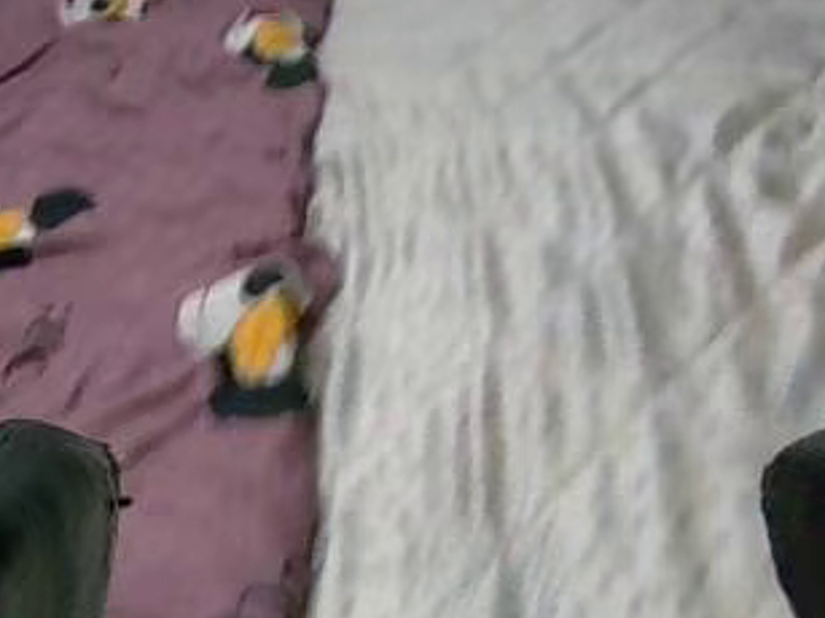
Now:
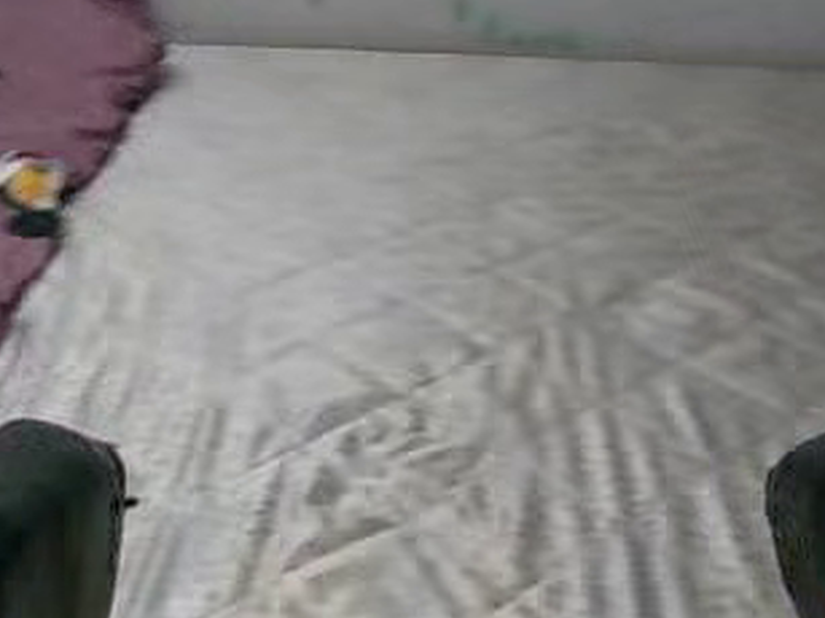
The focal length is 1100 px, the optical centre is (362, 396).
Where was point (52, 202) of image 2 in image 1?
[304, 49]
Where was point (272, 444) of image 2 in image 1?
[685, 166]
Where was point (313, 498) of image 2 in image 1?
[767, 199]
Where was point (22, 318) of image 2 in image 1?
[324, 155]
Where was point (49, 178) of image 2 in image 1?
[292, 26]
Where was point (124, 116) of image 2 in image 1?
out of view
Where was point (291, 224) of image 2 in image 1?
out of view
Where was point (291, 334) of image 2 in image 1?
[635, 74]
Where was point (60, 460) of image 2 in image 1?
on the gripper
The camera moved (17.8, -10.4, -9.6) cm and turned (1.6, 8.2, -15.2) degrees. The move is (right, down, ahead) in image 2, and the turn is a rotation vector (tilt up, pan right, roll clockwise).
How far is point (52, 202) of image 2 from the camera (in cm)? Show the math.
Same point in image 1: (304, 49)
Lens distortion: small
Without the rotation = (304, 49) rotated by (-1.6, -8.2, 15.2) degrees = (237, 54)
Disparity in x = 237 − 52 = 185 px
Pixels from centre = 237 − 362 = -125 px
Depth = (focal length × move right − pixels from centre × move ahead) ÷ disparity = (1100 × 17.8 − (-125) × (-9.6)) ÷ 185 = (19580 − 1200) ÷ 185 = 18380 ÷ 185 = 99.4 cm
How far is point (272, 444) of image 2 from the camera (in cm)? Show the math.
Same point in image 1: (685, 166)
Lens distortion: small
Without the rotation = (685, 166) rotated by (-1.6, -8.2, 15.2) degrees = (563, 274)
Disparity in x = 563 − 272 = 291 px
Pixels from centre = 563 − 362 = 201 px
Depth = (focal length × move right − pixels from centre × move ahead) ÷ disparity = (1100 × 17.8 − 201 × (-9.6)) ÷ 291 = (19580 − (-1929.6)) ÷ 291 = 21509.6 ÷ 291 = 73.9 cm
